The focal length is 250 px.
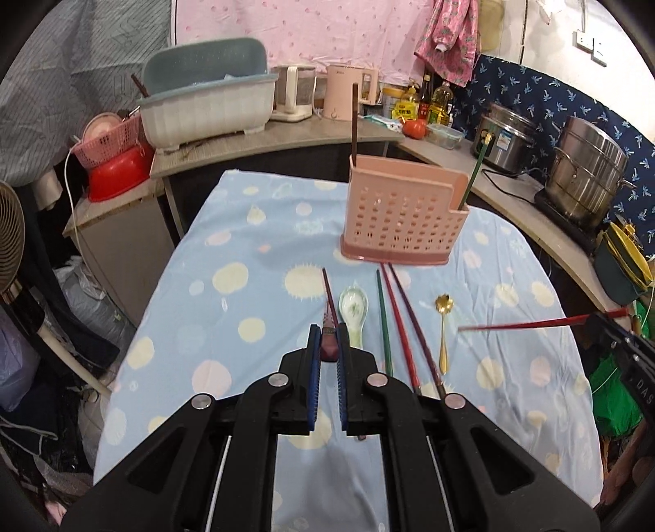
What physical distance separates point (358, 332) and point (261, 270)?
166mm

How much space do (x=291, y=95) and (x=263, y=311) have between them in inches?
29.56

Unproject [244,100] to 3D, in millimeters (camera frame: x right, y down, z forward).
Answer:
(-229, -456, 558)

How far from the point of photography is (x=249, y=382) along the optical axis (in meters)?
0.244

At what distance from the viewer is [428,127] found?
0.855 metres

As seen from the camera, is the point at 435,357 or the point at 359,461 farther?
the point at 435,357

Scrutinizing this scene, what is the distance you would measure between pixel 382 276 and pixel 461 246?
0.194 metres

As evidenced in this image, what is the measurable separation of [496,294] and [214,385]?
0.431 metres

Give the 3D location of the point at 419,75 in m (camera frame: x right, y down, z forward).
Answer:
(0.486, -1.011, 0.990)

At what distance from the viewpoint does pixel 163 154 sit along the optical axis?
0.549 meters

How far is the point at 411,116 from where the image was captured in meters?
0.926

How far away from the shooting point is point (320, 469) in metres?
0.183

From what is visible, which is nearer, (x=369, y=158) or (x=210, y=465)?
(x=210, y=465)

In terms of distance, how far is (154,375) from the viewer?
22.3 centimetres

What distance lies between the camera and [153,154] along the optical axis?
605 millimetres

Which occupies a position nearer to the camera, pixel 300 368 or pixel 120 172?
pixel 300 368

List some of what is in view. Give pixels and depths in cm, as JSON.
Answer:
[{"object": "chopsticks", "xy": [401, 327], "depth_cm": 30.8}]

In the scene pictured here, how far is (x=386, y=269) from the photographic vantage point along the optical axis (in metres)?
0.384
